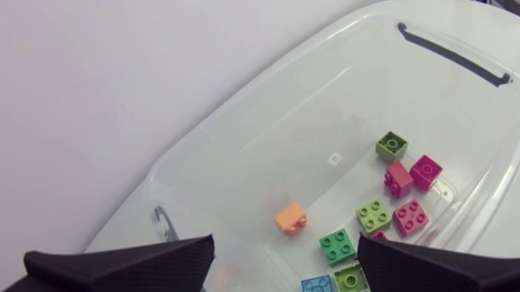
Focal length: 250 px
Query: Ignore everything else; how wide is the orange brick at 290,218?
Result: roughly 3.5 centimetres
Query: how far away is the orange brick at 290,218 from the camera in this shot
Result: roughly 27.9 centimetres
